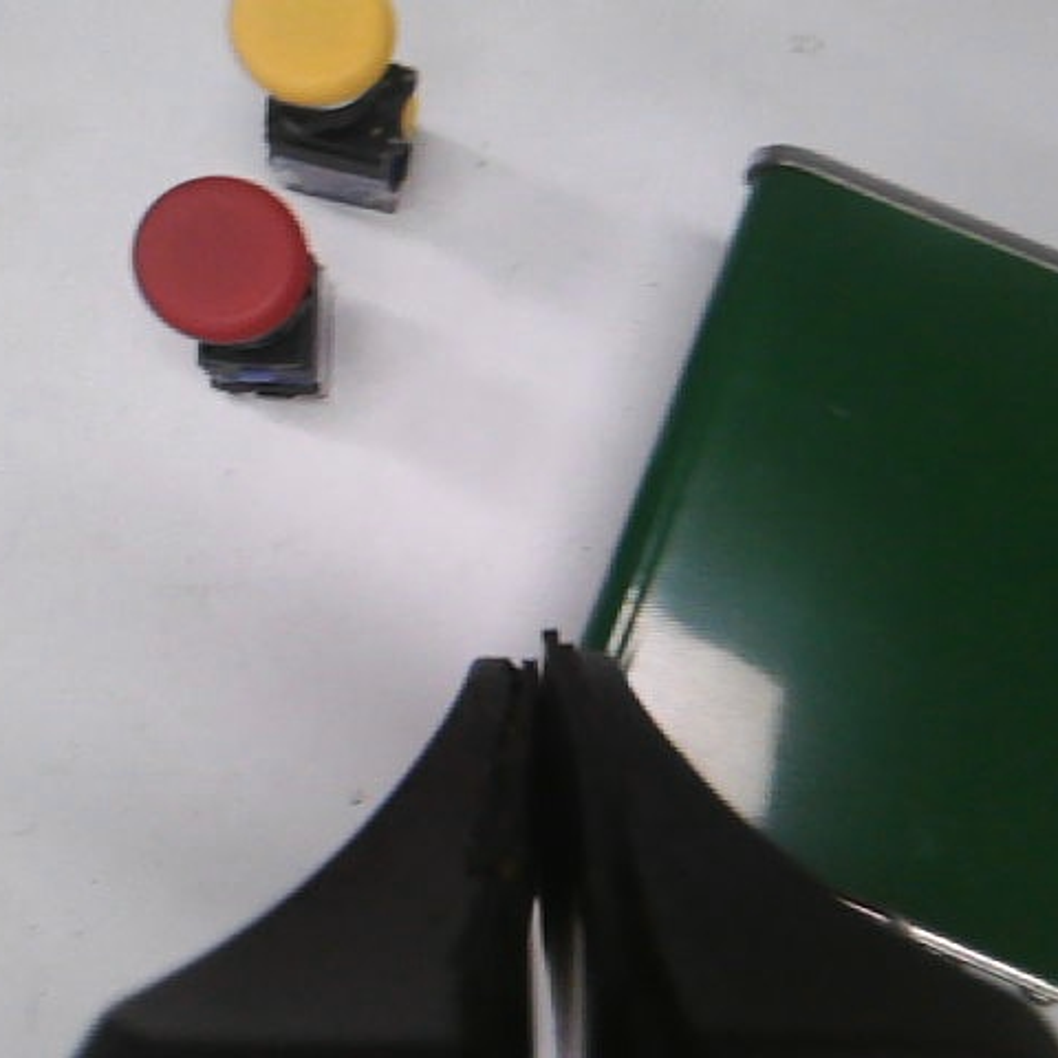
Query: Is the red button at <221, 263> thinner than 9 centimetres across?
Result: Yes
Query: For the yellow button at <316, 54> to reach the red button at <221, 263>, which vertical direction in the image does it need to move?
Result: down
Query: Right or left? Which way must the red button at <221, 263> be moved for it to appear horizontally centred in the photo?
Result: right
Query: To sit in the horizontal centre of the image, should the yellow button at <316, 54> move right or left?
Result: right
